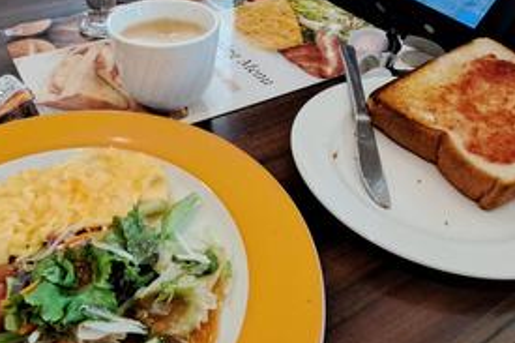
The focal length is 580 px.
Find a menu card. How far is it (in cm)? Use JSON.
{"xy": [244, 62], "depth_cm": 41.8}
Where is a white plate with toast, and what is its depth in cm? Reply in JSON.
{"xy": [441, 208], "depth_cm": 30.4}
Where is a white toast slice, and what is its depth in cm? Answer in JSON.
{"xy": [493, 119], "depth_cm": 33.9}
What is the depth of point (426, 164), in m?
0.332
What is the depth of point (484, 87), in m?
0.354
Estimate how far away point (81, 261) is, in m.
0.272
